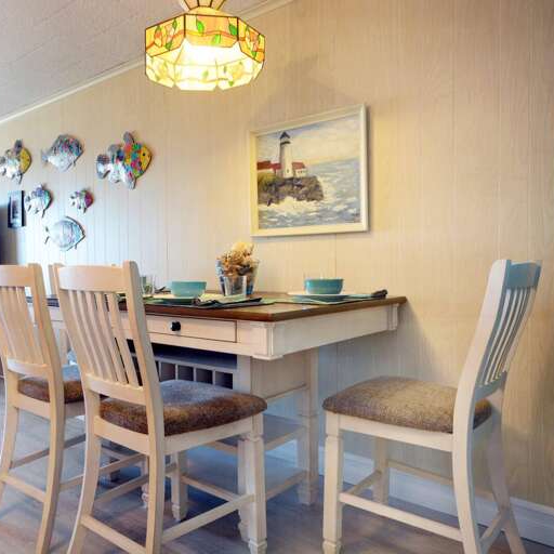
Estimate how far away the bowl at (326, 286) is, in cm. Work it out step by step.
Opposite edges: (304, 286), (343, 286)
Actual span ≈ 15.3 cm
Span in pixels = 343 − 304 = 39 px
Focal length ≈ 510 px
Distance from the camera = focal length × actual span ÷ span in pixels = 510 × 15.3 ÷ 39 = 200.1 cm
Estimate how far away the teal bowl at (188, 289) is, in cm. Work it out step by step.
Opposite edges: (170, 289), (206, 289)
Actual span ≈ 14.0 cm
Span in pixels = 206 − 170 = 36 px
Distance from the camera = focal length × actual span ÷ span in pixels = 510 × 14.0 ÷ 36 = 198.3 cm
